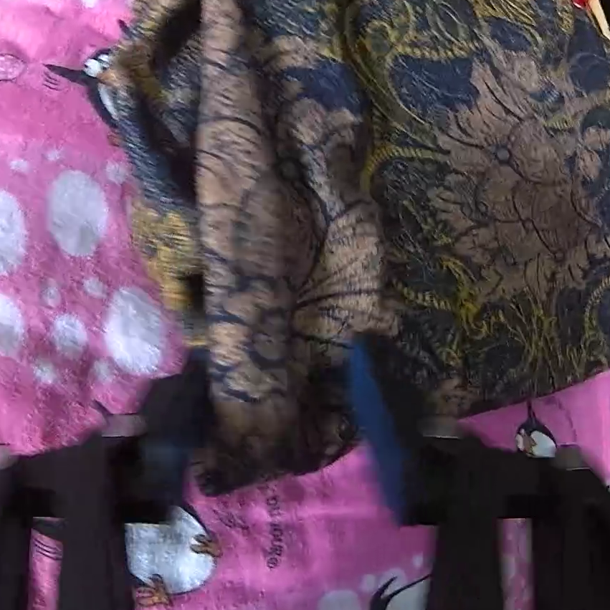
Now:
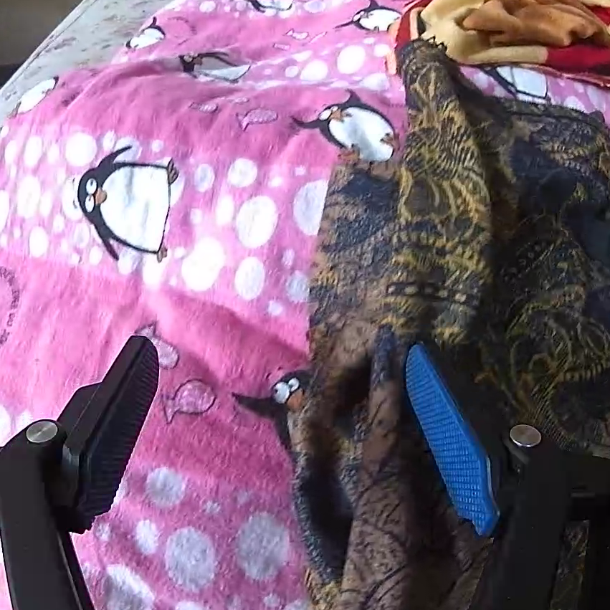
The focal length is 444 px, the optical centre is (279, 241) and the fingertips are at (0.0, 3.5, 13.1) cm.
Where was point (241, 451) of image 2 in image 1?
[52, 110]
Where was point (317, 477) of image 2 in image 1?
[141, 110]
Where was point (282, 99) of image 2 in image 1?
out of view
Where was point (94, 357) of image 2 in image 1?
out of view
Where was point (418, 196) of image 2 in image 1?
out of view
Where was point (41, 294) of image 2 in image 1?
out of view
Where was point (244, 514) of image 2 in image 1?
[54, 171]
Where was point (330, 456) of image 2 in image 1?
[150, 100]
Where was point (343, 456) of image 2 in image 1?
[162, 102]
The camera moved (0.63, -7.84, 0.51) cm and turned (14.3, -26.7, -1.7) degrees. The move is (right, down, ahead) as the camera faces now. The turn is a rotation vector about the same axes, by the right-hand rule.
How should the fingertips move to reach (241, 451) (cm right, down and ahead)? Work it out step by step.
In image 1: (52, 110)
Lens distortion: too large to triangulate
Depth ~ 13.6 cm
Right of the camera ~ -1.3 cm
Down from the camera ~ 7.0 cm
From the fingertips = (right, down, depth) - fingertips = (-1.3, 7.0, 13.6) - (0.0, 3.5, 13.1) = (-1.3, 3.5, 0.5) cm
Between the fingers? no
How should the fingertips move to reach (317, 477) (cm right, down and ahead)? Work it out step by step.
In image 1: (141, 110)
Lens distortion: too large to triangulate
Depth ~ 12.2 cm
Right of the camera ~ 1.1 cm
Down from the camera ~ 7.3 cm
From the fingertips = (right, down, depth) - fingertips = (1.1, 7.3, 12.2) - (0.0, 3.5, 13.1) = (1.1, 3.8, -0.9) cm
Between the fingers? no
